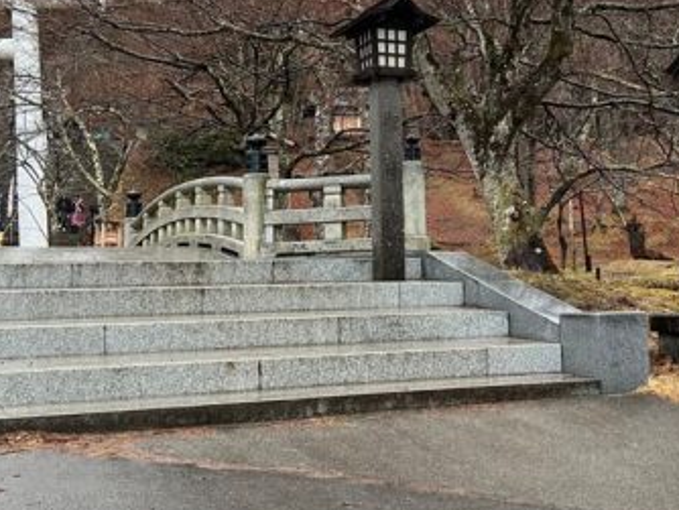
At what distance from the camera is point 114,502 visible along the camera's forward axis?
423cm

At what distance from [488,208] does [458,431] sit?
539 centimetres

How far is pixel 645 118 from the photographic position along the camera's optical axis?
1265 centimetres

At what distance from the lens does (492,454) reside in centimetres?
505

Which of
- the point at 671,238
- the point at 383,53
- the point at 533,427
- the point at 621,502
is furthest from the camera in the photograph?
the point at 671,238

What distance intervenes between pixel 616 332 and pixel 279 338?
2.40 metres

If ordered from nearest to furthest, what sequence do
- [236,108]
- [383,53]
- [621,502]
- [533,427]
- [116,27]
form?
[621,502] → [533,427] → [383,53] → [116,27] → [236,108]

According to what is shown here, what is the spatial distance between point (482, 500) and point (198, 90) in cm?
1281

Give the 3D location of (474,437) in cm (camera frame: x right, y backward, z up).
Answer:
(75, -535, -100)

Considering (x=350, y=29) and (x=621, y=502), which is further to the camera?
(x=350, y=29)

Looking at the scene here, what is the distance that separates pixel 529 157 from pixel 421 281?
6.61 m

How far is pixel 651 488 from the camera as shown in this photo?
453cm

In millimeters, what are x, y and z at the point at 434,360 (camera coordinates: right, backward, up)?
(652, -6605, -715)

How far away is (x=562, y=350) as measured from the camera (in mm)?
6826

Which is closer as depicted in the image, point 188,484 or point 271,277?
point 188,484

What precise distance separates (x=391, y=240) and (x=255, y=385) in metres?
3.12

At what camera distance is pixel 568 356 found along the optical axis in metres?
6.77

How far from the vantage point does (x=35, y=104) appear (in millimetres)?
18218

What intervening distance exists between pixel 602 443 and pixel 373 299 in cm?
334

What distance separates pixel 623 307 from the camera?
29.6ft

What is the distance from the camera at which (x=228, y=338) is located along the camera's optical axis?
7.00 meters

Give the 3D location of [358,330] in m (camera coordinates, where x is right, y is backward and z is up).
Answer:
(0.15, -7.28, -0.55)
